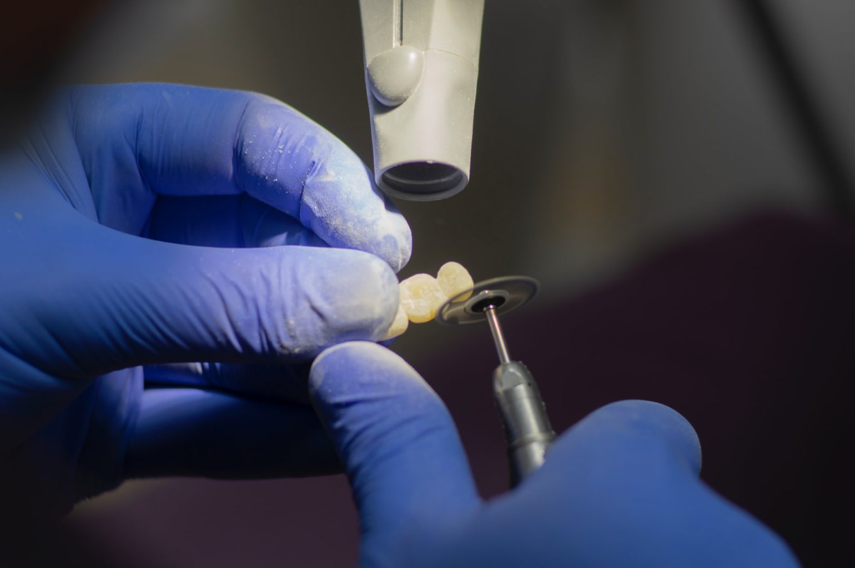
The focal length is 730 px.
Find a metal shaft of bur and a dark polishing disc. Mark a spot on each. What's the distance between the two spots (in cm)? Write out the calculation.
Metal shaft of bur: at (497, 335), depth ≈ 14.2 cm
Dark polishing disc: at (487, 297), depth ≈ 14.3 cm
Difference in the image plane ≈ 0.8 cm
Depth difference = 14.3 - 14.2 = 0.1 cm
Total distance = √(difference in the image plane² + depth difference²) = √(0.8² + 0.1²) = 0.8 cm
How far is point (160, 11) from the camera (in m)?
0.193
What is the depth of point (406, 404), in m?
0.135
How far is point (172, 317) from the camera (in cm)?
13.9
